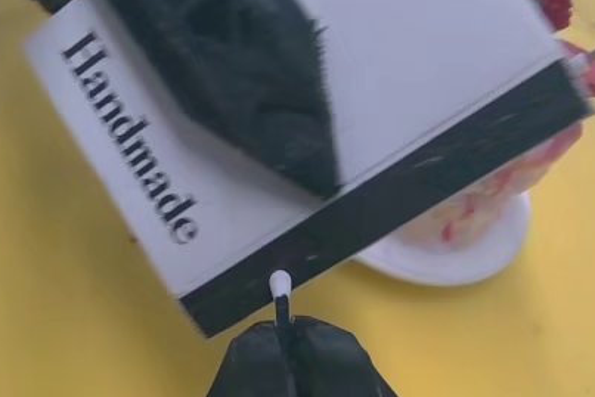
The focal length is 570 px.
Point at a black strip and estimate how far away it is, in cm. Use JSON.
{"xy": [544, 102], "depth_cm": 9.1}
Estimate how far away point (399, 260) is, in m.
0.207
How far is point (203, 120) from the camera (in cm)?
10.1
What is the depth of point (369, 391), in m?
0.073
